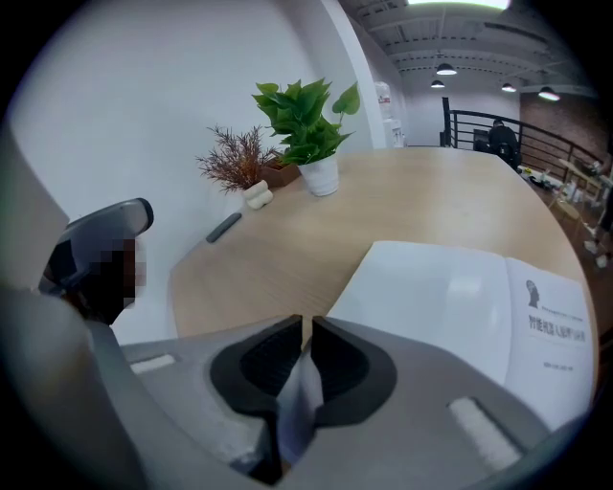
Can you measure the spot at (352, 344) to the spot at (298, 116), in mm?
Best guess: 369 millimeters.
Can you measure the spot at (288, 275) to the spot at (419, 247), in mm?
Best guess: 195 millimeters.
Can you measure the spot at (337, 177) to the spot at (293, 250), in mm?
Best guess: 246 millimeters.
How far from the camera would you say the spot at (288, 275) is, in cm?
Roughly 22 centimeters from the viewpoint.
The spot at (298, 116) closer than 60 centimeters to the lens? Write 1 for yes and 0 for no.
1
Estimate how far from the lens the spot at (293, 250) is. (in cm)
26 centimeters or so.
